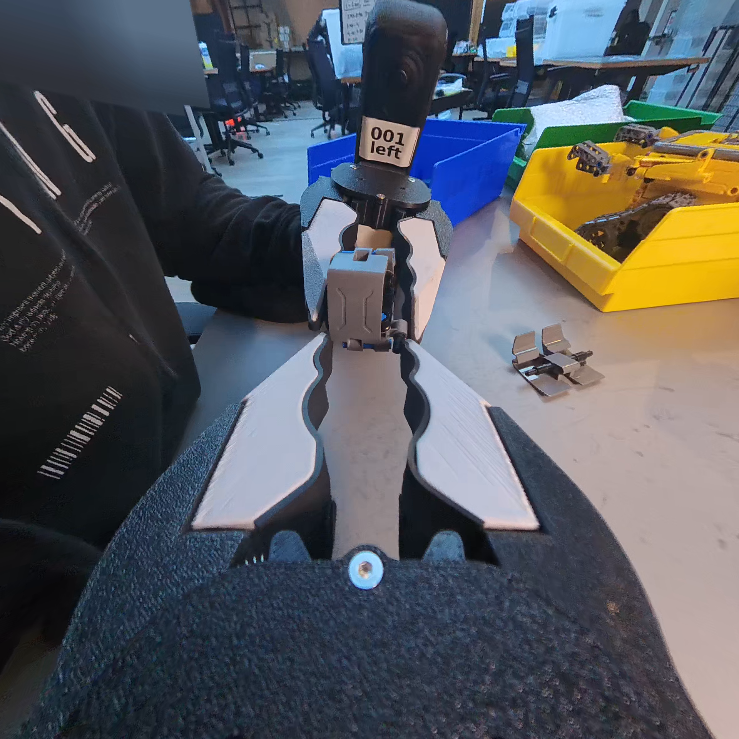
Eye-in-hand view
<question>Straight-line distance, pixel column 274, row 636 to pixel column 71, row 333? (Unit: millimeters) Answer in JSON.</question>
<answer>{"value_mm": 176}</answer>
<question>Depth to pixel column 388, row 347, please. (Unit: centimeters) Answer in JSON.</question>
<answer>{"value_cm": 14.8}</answer>
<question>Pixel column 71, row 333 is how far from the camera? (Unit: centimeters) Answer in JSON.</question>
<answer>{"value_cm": 14.9}</answer>
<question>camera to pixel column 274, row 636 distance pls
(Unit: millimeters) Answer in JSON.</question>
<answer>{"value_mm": 44}</answer>
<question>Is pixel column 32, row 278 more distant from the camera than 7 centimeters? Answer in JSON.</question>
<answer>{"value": true}</answer>
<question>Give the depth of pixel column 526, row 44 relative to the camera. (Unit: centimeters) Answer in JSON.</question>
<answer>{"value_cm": 249.8}</answer>
